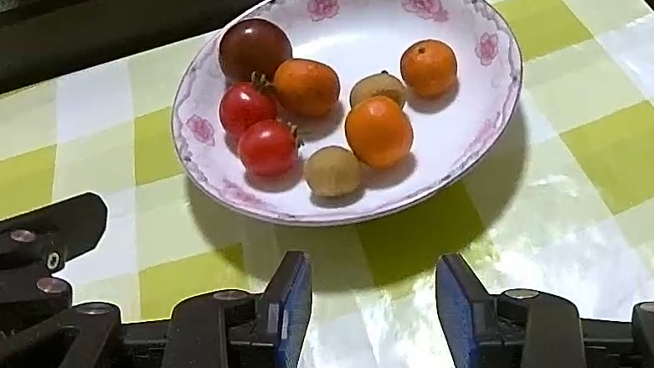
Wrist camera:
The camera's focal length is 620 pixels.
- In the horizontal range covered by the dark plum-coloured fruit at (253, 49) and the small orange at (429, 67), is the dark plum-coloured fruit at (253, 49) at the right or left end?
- left
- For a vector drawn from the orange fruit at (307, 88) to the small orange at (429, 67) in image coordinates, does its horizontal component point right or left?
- right
